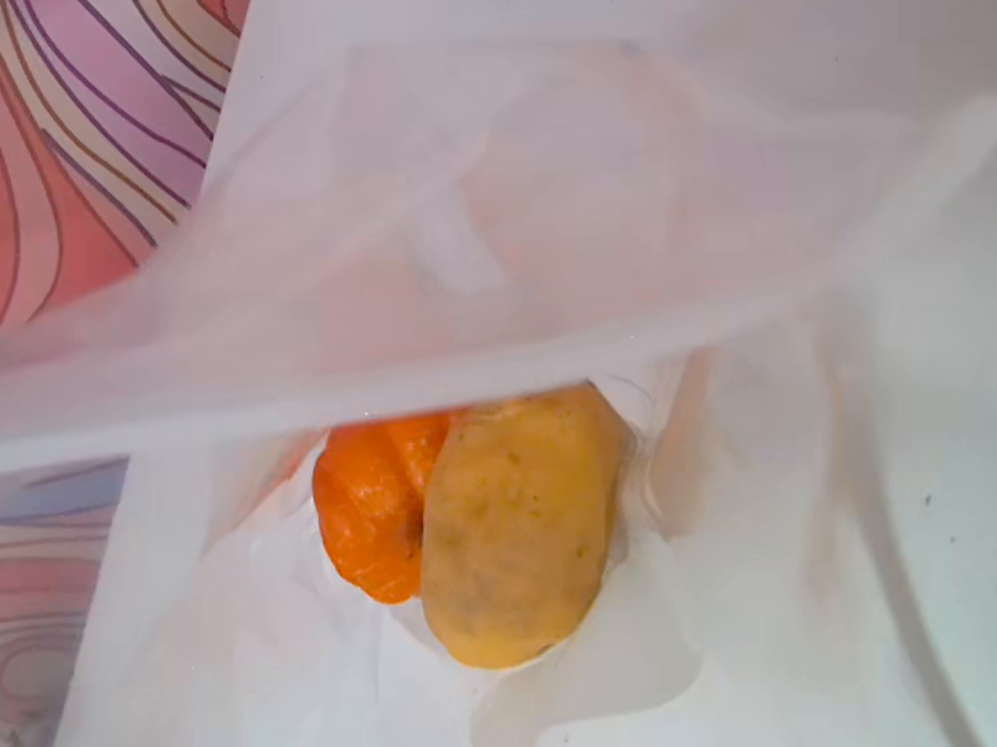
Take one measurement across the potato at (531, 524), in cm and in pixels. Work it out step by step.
Real size ~ 5.9 cm
Opposite edges: (425, 507), (610, 537)
Apparent size = sqrt((610 - 425)**2 + (537 - 507)**2) = 187 px
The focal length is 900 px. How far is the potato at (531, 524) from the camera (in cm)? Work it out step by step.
Distance from the camera = focal length * real size / apparent size = 900 * 5.9 / 187 = 28.4 cm
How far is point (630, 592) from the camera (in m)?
0.31
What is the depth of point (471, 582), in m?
0.27
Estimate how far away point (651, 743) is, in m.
0.29
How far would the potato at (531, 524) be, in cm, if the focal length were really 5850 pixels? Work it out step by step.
Distance from the camera = focal length * real size / apparent size = 5850 * 5.9 / 187 = 184.6 cm
